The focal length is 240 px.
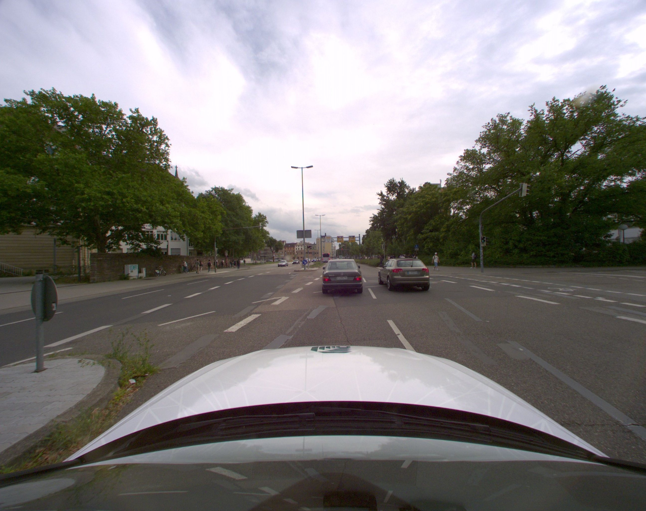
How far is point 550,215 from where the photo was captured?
24.1 meters

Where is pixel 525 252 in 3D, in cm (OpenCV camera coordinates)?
(2007, -16, 2451)

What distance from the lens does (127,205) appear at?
1859 centimetres

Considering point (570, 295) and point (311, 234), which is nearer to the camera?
point (570, 295)

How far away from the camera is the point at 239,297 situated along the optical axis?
31.3 ft

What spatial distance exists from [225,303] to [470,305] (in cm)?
806

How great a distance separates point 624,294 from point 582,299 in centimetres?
236

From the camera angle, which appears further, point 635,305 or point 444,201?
point 444,201

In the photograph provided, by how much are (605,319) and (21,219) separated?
3225 cm

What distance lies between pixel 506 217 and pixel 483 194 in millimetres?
3672

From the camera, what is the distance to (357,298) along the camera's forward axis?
28.8 feet

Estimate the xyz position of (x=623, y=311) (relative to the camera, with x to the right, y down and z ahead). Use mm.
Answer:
(7918, 1519, 6470)

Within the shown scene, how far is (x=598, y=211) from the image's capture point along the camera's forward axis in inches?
950

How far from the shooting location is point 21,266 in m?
28.0

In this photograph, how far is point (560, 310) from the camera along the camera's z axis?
6707 mm

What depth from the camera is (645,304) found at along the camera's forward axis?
24.0 ft

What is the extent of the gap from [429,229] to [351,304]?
29999 mm

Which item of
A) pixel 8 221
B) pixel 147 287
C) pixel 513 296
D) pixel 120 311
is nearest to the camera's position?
pixel 120 311

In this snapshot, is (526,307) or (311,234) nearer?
(526,307)

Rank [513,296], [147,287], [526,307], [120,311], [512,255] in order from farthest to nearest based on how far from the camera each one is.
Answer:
[512,255]
[147,287]
[513,296]
[120,311]
[526,307]

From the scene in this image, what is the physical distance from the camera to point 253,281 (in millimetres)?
16063

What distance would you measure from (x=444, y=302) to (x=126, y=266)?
1007 inches

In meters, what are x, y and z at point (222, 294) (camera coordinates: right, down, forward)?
(-4.63, 1.77, 10.70)
